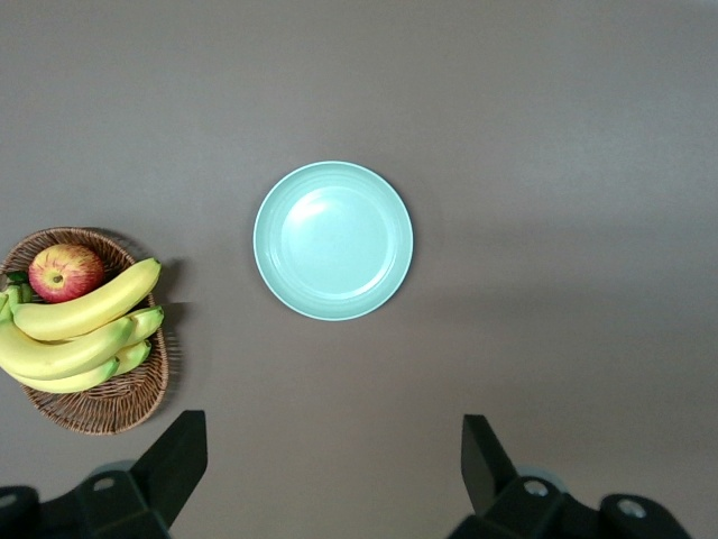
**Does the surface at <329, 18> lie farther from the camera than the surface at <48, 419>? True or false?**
False

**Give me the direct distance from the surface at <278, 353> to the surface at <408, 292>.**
19.5 cm

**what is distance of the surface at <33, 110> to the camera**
54.3 cm

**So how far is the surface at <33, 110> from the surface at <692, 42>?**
81.6 cm

